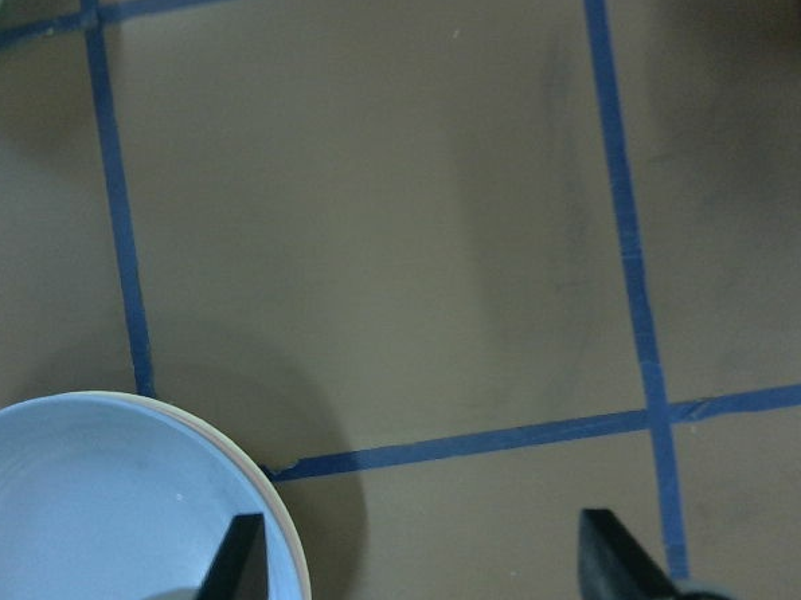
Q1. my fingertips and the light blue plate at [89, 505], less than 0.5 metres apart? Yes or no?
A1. Yes

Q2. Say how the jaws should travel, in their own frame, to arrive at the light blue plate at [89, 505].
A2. 0.153 metres left, 0.052 metres down, 0.144 metres forward

